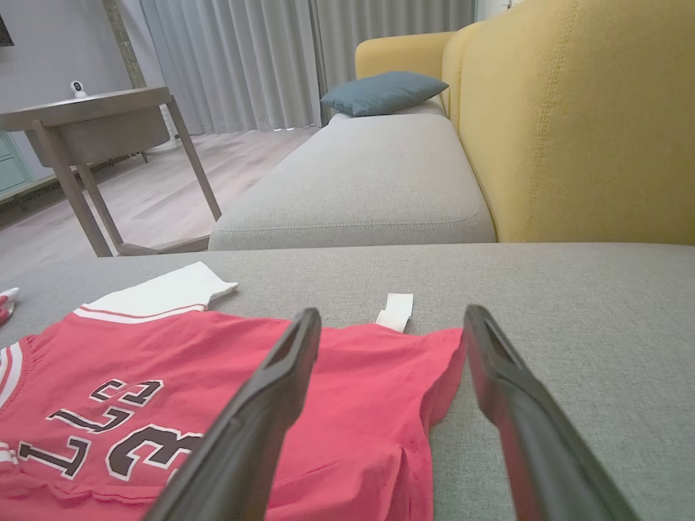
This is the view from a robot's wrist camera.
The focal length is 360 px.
### How much is the distance from the wooden side table @ (x=90, y=130) to the teal pillow @ (x=384, y=90) (mm)? Number only.
1141

### Tell me the distance between the camera and the wooden side table @ (x=90, y=130). In mm, please. Number only.
1035

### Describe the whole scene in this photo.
A red garment with dark lettering and white trim lies on a grey sofa seat, with two dark gripper fingers reaching in over it. The sofa has a yellow back and a cushion at its far end. Behind it are a small round table, a pale floor and grey curtains.

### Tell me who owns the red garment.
The photo doesn't show who owns the red garment, so I can't tell.

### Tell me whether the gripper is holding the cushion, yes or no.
No, the cushion is resting on the far end of the sofa, away from the gripper.

### what depth is the teal pillow @ (x=384, y=90) at
In mm, please. Number only.
1665

